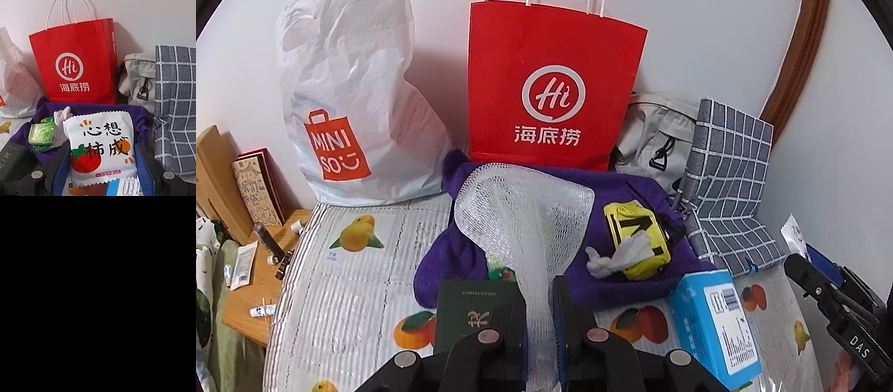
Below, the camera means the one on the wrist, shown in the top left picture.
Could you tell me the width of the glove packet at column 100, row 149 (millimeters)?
49
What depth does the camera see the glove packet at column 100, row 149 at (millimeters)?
110
